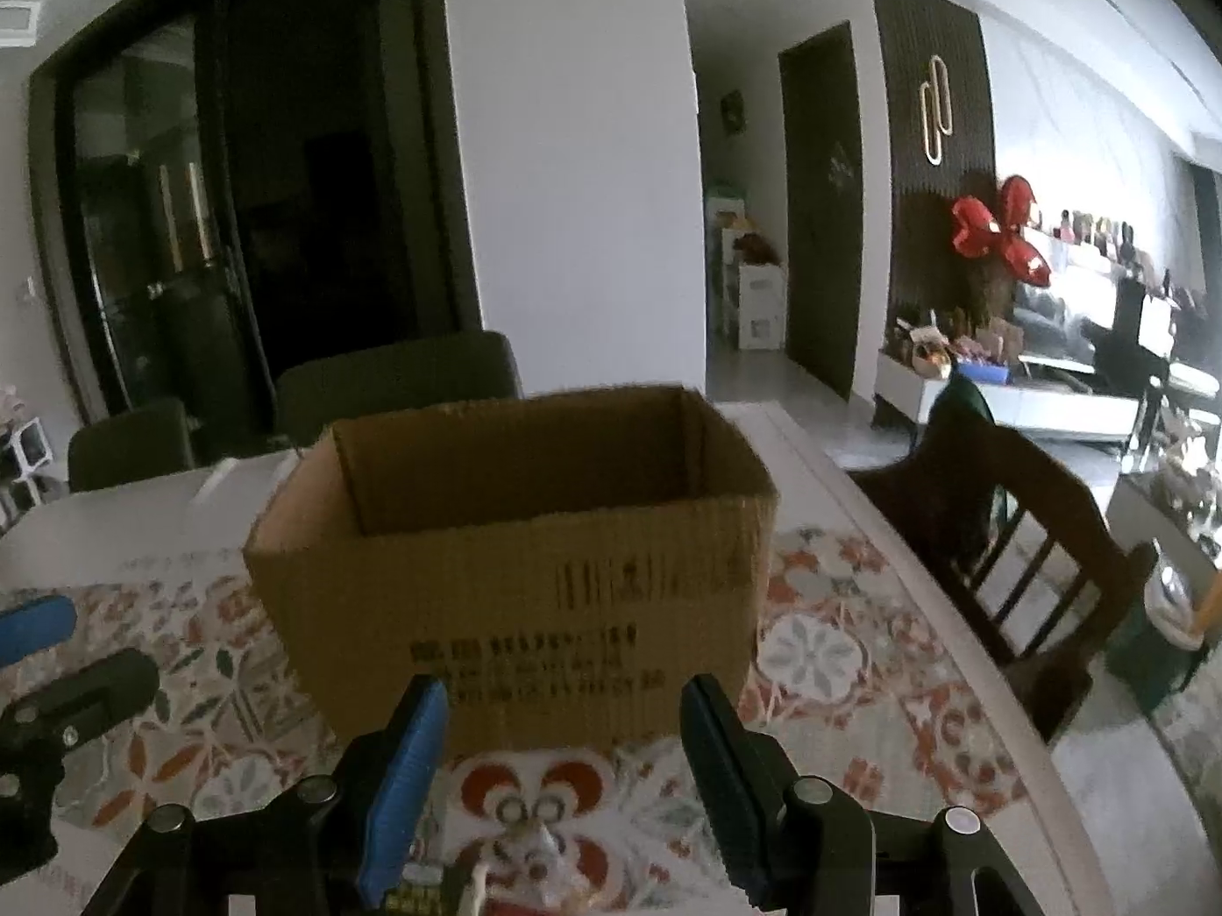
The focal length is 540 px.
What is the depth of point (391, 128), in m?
1.122
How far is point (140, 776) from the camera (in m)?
0.267
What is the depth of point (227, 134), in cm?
103.2
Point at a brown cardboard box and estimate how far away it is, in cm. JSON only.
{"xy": [557, 555], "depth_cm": 20.9}
